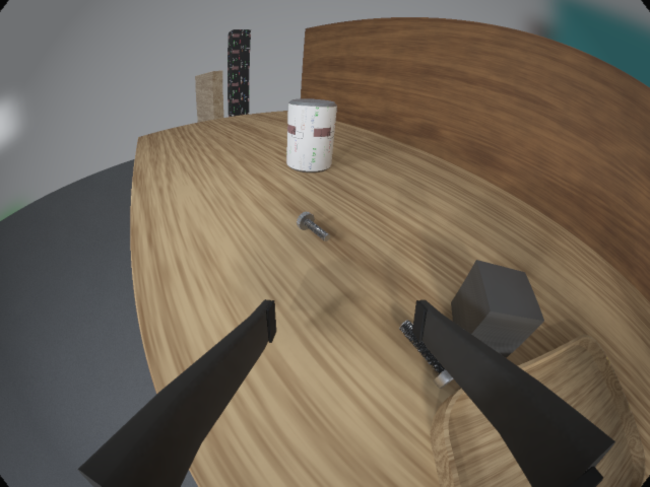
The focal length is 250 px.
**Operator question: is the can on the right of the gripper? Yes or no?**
no

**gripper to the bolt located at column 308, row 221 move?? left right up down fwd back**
left: 1.2 in, then up: 1.9 in, then forward: 4.4 in

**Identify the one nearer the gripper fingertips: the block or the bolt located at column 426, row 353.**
the bolt

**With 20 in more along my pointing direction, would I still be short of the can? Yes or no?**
no

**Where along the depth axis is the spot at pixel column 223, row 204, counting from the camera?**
11.2 in

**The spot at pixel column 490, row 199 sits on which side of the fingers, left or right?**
right

